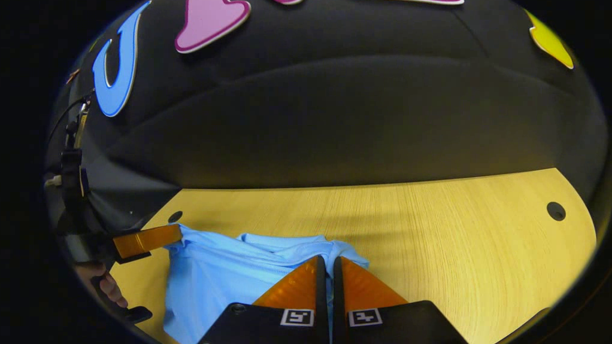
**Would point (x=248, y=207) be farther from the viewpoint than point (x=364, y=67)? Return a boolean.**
true

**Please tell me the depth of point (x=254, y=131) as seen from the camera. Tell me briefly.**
Depth: 0.282 m.

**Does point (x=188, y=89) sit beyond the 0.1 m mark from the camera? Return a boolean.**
true

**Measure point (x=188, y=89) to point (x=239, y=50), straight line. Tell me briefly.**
Close to 0.113 m.

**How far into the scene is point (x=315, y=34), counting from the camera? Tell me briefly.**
Around 0.156 m.

